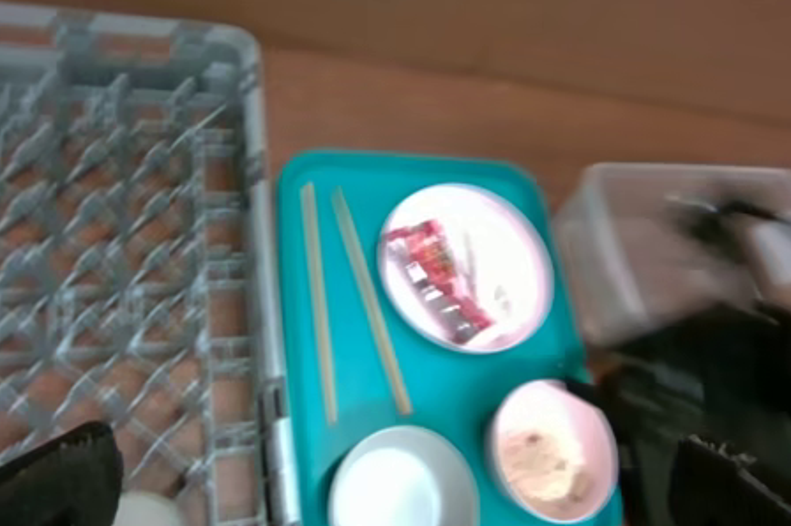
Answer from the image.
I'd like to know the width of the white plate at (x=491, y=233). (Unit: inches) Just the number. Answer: 7.3
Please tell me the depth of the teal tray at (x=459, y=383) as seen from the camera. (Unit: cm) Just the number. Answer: 54.9
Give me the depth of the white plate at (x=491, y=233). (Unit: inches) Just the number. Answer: 24.4
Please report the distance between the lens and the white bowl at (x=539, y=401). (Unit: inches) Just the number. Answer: 21.0
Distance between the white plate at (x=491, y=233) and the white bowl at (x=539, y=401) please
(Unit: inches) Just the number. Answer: 7.2
